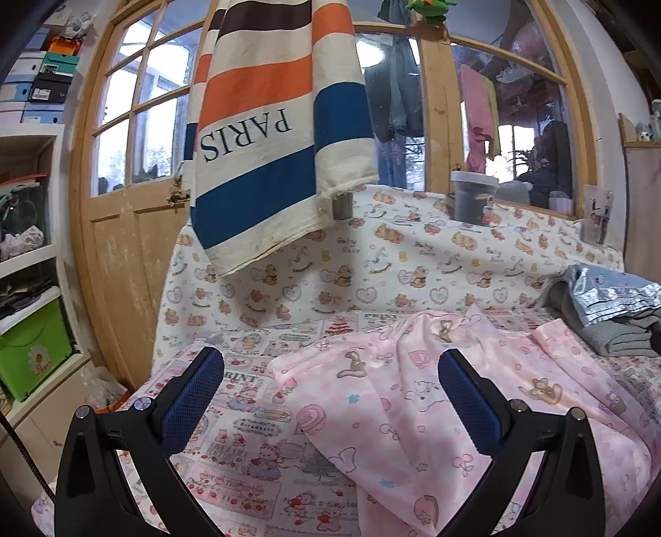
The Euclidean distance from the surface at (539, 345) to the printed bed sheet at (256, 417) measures 375 mm.
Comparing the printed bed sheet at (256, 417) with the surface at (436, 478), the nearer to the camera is the surface at (436, 478).
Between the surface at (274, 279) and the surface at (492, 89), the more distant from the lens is the surface at (492, 89).
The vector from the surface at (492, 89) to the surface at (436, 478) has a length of 1414 mm.
